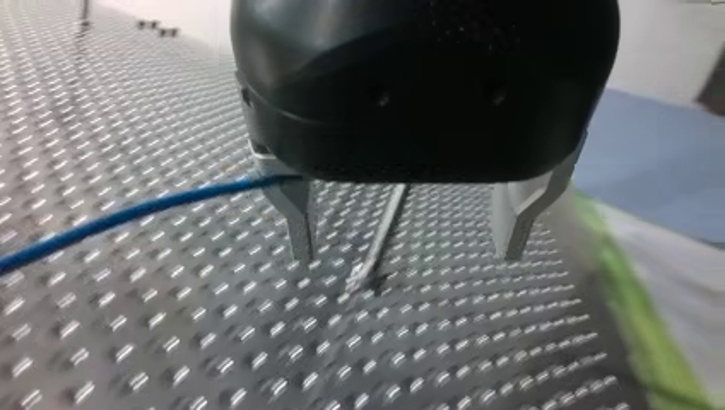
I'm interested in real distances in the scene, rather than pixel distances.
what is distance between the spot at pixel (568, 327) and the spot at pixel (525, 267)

6.6 cm

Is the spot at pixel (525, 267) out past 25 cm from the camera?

yes

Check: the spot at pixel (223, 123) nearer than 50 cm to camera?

yes

